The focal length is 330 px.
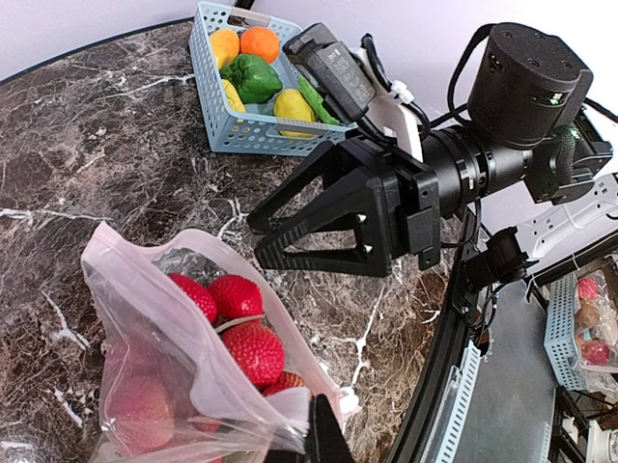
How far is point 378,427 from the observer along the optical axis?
0.35m

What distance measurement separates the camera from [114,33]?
44.3 centimetres

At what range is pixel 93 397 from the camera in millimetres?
226

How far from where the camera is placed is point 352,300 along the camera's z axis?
16.57 inches

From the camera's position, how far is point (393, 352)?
414mm

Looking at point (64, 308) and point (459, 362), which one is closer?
point (64, 308)

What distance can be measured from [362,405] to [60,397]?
1.061ft

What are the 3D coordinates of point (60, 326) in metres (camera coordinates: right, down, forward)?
(-0.219, 0.086, 0.238)

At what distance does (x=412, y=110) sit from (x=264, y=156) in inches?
12.58

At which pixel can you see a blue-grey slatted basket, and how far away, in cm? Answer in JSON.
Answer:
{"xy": [227, 120], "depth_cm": 36.4}

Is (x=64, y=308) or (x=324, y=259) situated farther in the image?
(x=64, y=308)

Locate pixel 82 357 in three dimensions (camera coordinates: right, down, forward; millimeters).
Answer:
(-196, 112, 238)

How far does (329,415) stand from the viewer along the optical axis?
0.08 m

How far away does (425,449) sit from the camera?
361 mm

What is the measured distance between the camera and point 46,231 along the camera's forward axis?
0.27 metres

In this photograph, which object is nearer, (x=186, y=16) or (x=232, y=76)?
(x=232, y=76)

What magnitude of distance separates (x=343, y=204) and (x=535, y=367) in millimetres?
743

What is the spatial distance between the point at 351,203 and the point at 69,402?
283 mm
